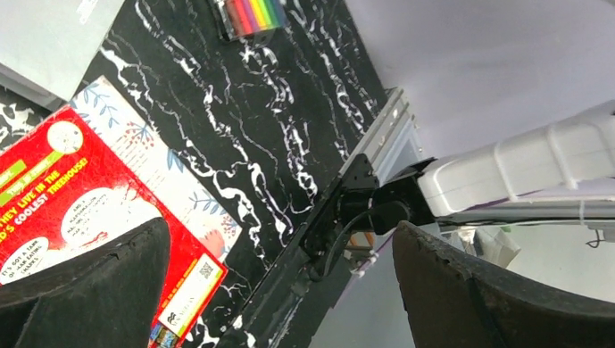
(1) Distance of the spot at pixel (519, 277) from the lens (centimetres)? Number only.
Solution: 9.4
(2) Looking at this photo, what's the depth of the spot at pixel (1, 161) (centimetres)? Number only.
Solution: 23.2
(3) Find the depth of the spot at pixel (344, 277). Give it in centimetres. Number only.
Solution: 56.2
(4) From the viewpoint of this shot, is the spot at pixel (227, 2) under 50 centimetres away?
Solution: Yes
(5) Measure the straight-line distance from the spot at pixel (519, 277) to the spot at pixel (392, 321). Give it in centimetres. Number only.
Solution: 60.9
